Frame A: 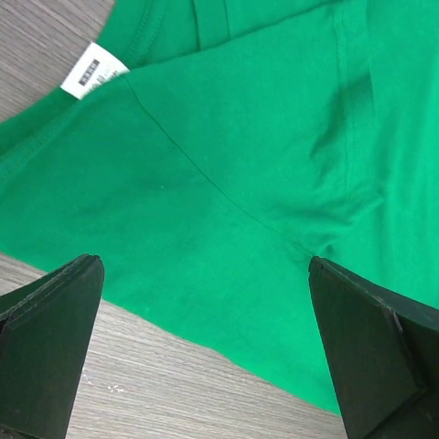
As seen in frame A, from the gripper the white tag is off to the left.
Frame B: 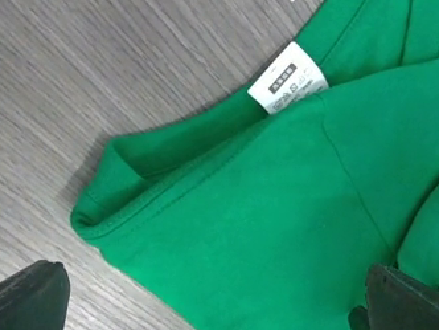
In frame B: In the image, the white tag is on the right.
